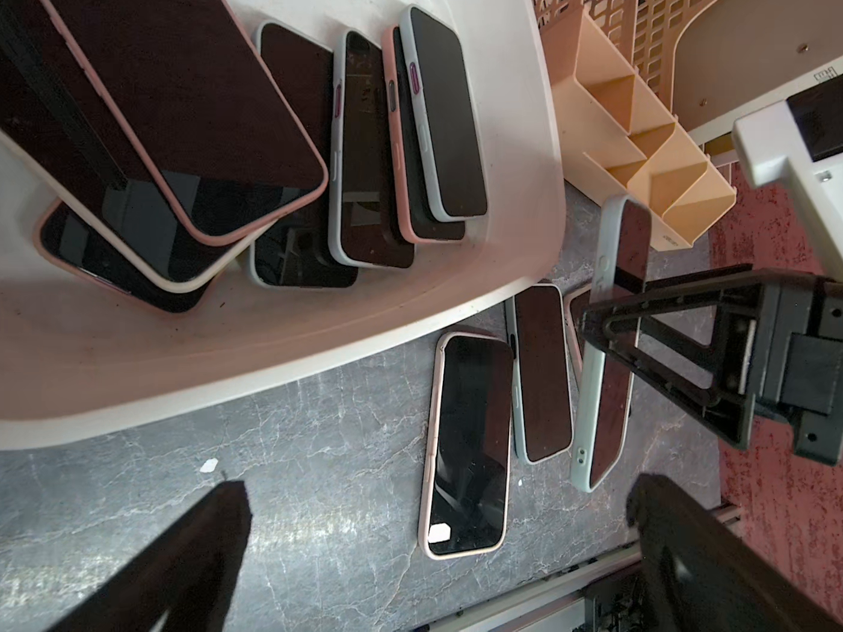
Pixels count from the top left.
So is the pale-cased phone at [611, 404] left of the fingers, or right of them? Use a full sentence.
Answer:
The pale-cased phone at [611, 404] is positioned to the gripper's right.
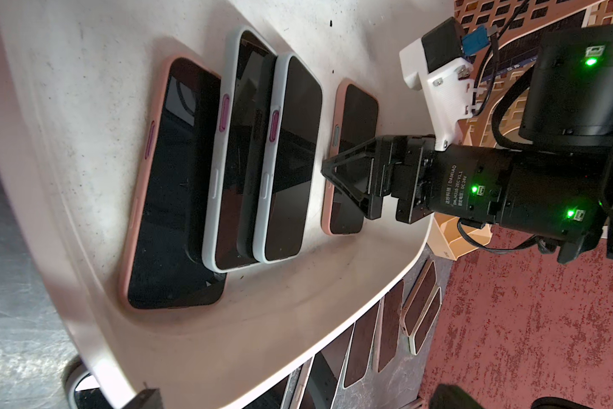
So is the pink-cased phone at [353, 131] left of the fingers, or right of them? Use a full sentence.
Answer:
The pink-cased phone at [353, 131] is positioned to the gripper's right.
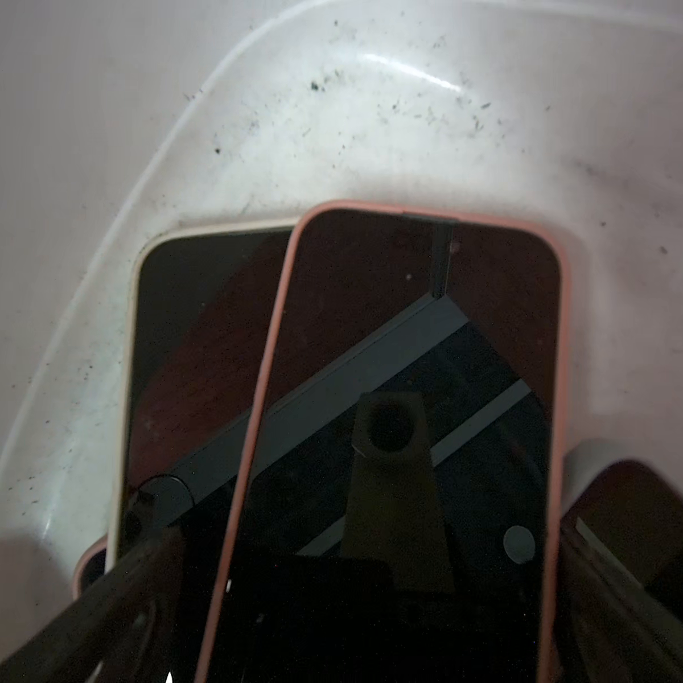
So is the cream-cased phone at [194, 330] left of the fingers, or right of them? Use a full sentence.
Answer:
The cream-cased phone at [194, 330] is positioned to the gripper's left.
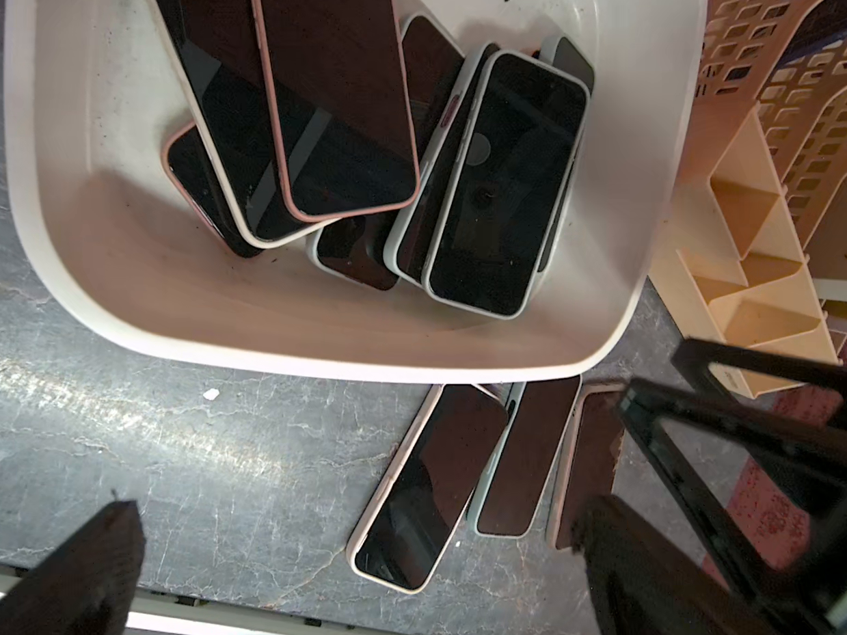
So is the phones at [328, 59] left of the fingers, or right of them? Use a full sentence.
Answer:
The phones at [328, 59] is positioned to the gripper's left.
